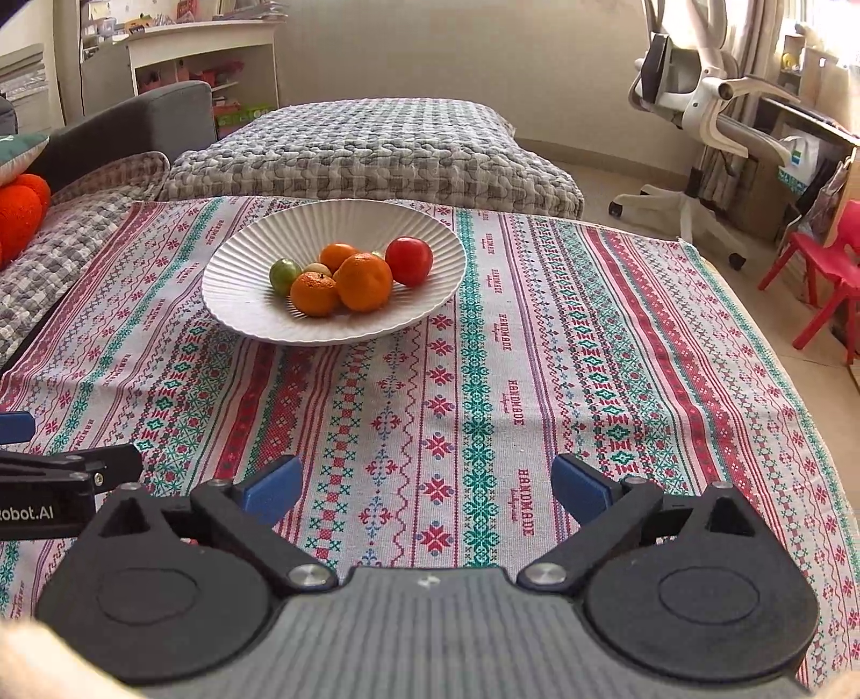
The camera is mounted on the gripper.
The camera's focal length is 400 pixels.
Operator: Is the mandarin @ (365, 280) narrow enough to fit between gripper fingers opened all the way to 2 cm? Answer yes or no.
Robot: No
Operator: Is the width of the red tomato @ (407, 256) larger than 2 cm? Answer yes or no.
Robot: Yes
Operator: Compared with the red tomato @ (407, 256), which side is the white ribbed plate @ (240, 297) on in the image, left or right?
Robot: Left
